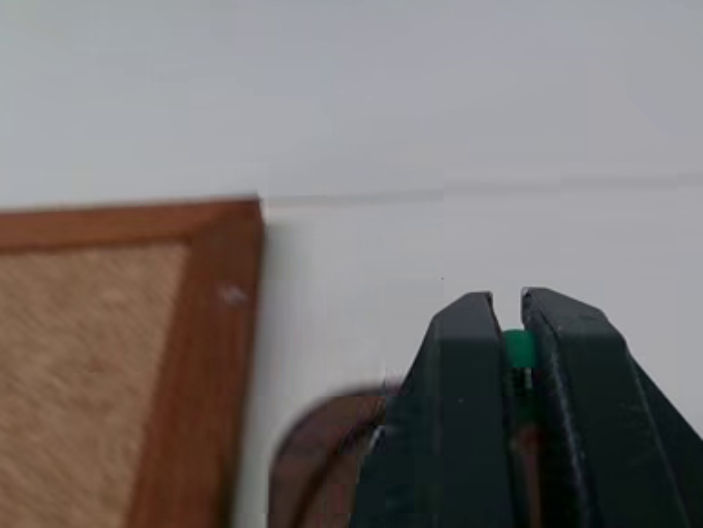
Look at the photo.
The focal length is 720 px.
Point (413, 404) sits 7 cm from the camera.
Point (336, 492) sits 14 cm from the camera.
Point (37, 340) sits 18 cm from the camera.
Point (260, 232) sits 20 cm from the camera.
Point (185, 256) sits 19 cm from the camera.
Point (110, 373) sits 17 cm from the camera.
